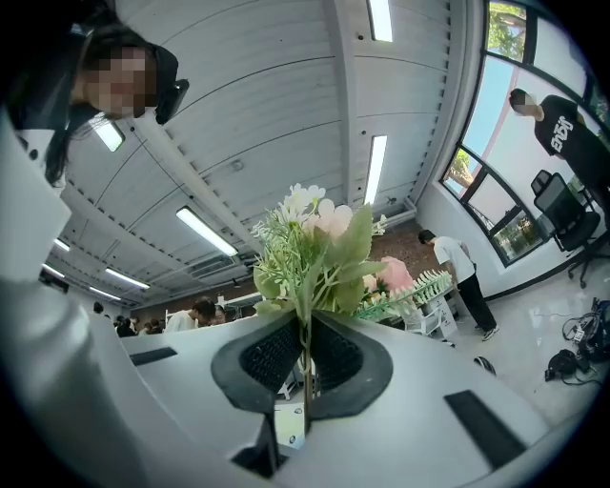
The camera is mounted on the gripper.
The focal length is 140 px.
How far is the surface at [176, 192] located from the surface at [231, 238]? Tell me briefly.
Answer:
Roughly 1.27 m in a straight line.
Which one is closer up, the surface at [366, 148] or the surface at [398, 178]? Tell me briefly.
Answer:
The surface at [366, 148].
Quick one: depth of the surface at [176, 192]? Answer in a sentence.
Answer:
It's roughly 1.48 m from the lens.
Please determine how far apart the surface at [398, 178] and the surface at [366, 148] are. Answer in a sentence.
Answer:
It's about 1.19 m.
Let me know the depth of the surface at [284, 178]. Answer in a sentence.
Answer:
The surface at [284, 178] sits about 1.90 m away.
